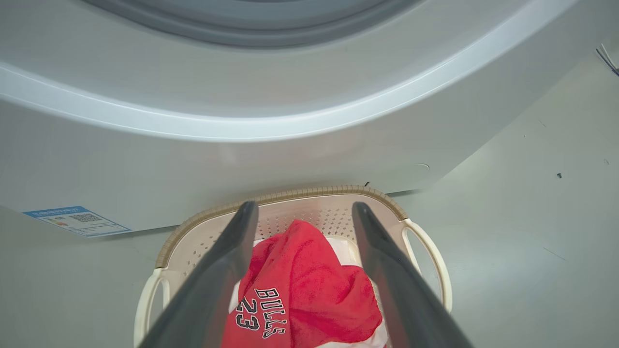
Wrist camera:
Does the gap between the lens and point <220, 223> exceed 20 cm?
yes
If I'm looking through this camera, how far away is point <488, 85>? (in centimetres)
20.8 cm
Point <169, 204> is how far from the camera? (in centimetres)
28.4 cm
